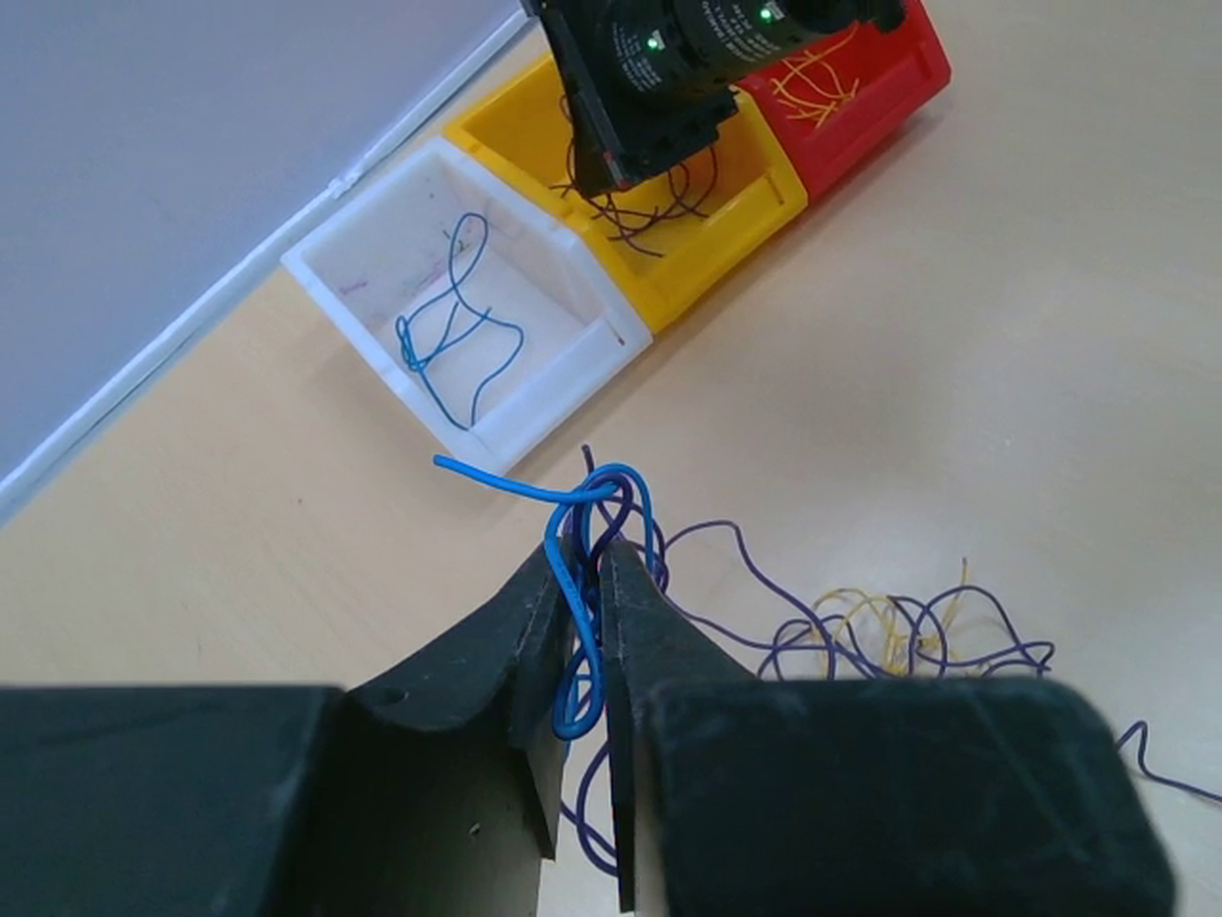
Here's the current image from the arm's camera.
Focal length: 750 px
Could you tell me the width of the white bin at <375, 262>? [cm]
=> ~11.9 cm
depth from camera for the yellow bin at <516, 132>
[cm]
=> ~45.8 cm
